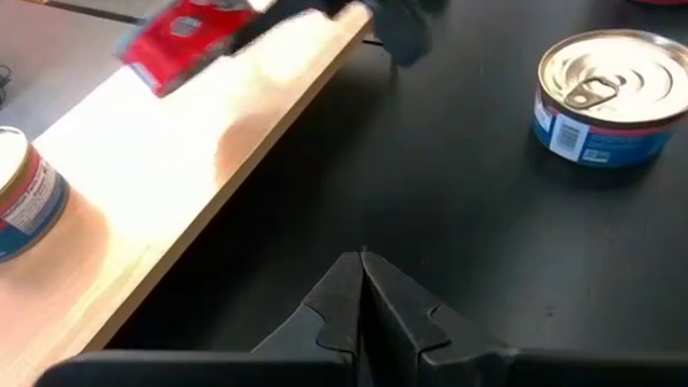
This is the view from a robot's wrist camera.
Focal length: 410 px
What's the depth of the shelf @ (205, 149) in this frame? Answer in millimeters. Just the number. 278
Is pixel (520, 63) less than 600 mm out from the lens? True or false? true
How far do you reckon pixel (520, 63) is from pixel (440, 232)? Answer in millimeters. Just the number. 175
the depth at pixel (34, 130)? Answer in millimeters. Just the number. 2047
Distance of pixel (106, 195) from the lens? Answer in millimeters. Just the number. 268
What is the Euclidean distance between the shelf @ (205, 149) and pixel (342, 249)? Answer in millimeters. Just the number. 118
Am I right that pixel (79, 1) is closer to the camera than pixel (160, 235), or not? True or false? false
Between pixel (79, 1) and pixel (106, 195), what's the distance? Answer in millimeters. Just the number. 3575
